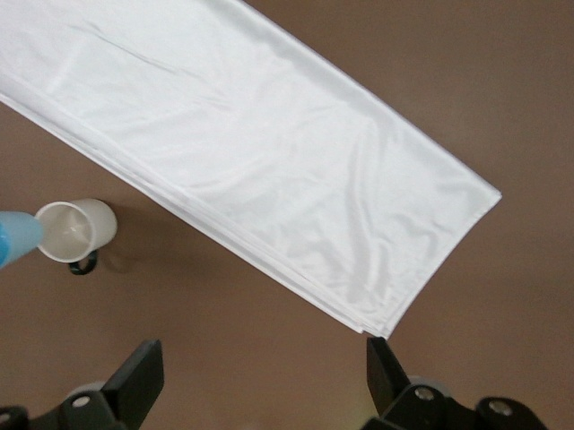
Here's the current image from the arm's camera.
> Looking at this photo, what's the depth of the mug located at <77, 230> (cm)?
Looks like 59.8 cm.
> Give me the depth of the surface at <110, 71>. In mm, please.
Its depth is about 558 mm.
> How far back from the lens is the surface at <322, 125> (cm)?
About 57.6 cm from the camera.
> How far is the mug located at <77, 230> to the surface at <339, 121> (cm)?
~48.7 cm
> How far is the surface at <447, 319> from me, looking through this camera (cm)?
63.6 cm or so.
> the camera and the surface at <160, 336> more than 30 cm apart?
Yes
